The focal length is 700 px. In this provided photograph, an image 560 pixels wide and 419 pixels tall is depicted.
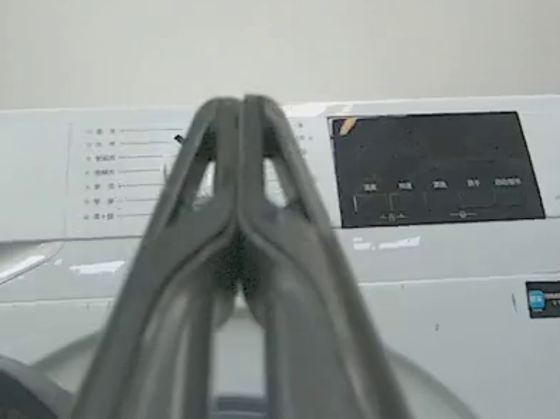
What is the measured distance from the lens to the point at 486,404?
0.511m

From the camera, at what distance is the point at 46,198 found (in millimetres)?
495

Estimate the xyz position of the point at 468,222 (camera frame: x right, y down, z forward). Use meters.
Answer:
(0.138, 0.009, 0.525)

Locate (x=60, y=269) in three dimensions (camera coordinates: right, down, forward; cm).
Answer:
(-15.1, 4.1, 48.5)

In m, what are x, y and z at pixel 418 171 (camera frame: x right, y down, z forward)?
(0.104, -0.029, 0.534)

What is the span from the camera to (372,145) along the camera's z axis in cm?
53.6

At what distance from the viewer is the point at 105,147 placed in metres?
0.512

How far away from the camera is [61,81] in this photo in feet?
3.132

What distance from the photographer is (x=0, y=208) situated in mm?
487

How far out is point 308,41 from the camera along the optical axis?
988 millimetres

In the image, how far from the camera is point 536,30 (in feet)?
3.471

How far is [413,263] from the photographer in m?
0.515
